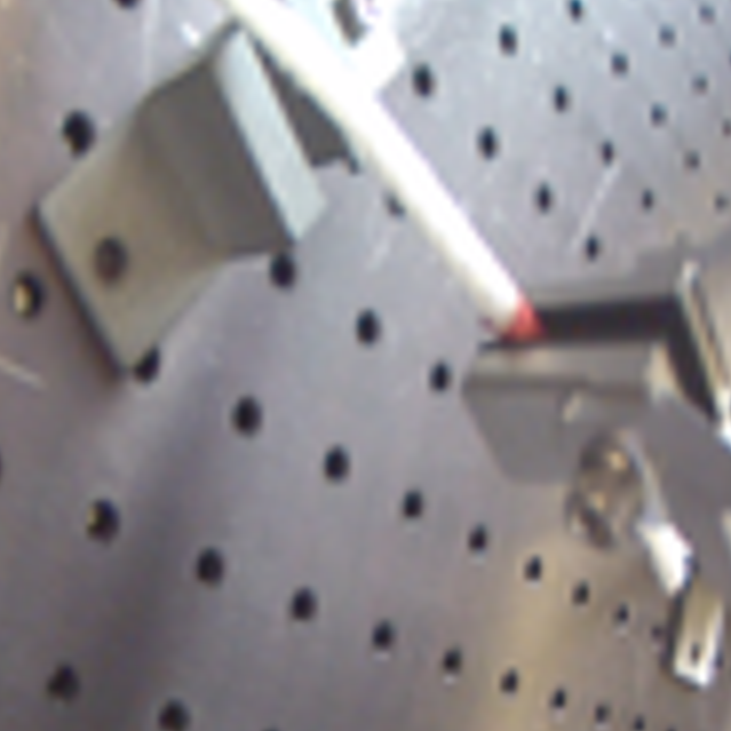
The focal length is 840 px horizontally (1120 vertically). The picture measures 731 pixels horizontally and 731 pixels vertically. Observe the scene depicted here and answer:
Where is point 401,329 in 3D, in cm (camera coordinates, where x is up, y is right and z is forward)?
(0.6, 0.8, 19.3)

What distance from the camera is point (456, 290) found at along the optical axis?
0.671 feet

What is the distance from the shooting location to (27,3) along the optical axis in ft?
0.45

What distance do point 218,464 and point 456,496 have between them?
6.7 cm

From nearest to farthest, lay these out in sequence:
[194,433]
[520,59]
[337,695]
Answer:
[194,433], [337,695], [520,59]

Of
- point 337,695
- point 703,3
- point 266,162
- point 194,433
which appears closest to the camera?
point 266,162

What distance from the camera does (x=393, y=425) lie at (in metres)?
0.19

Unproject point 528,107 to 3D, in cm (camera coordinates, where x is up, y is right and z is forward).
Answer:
(5.3, 4.4, 22.1)

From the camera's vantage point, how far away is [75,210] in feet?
0.46

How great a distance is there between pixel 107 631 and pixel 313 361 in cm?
6.1

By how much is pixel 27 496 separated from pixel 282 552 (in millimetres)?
56

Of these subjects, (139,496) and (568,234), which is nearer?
(139,496)

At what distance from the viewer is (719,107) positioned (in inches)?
11.49

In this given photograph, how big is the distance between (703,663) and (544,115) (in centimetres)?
16.4

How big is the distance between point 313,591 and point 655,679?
0.490 ft

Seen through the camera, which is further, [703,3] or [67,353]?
[703,3]

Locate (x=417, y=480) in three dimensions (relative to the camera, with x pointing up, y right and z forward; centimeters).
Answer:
(-2.0, 1.2, 19.7)

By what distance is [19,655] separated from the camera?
0.14m

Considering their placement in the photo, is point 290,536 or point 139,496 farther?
point 290,536

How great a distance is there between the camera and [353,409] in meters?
0.18

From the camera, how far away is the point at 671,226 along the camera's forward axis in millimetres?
269

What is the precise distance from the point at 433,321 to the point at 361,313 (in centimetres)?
1.9

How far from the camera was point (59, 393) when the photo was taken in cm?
14.3
